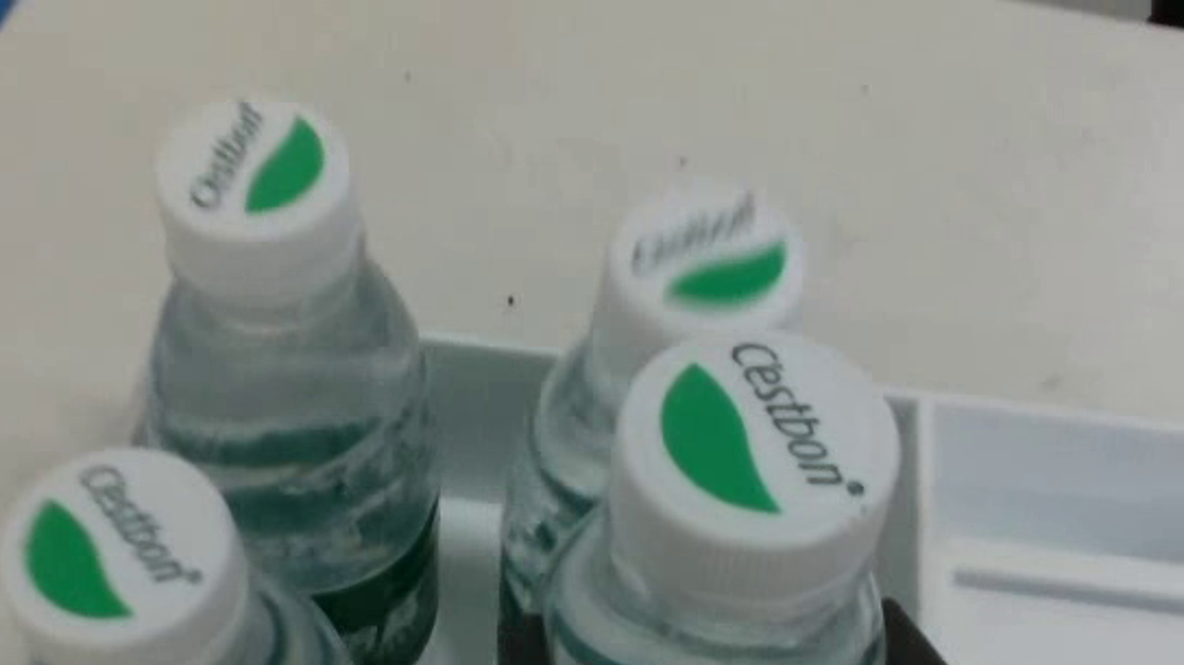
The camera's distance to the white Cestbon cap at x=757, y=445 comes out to 156 millimeters.
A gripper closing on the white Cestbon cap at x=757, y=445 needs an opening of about 32 millimeters.
